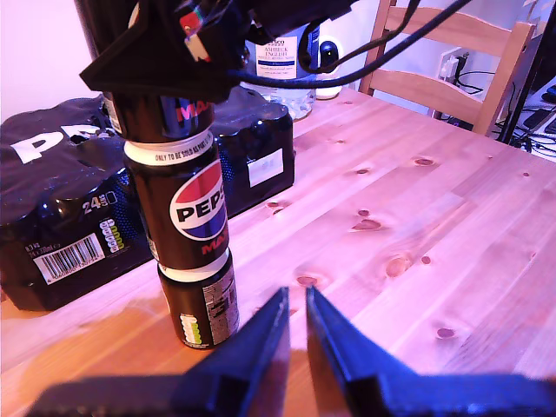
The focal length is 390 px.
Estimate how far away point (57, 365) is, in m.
0.380
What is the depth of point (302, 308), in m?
0.429
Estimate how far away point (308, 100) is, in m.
0.771
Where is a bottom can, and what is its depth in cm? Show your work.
Position in the image: (201, 295)
Edges: (169, 310), (235, 294)
Apparent span = sqrt((235 - 169)**2 + (310 - 294)**2) = 68 px
Real span ~ 6.0 cm
Depth = focal length * real span / apparent span = 390 * 6.0 / 68 = 34.4 cm
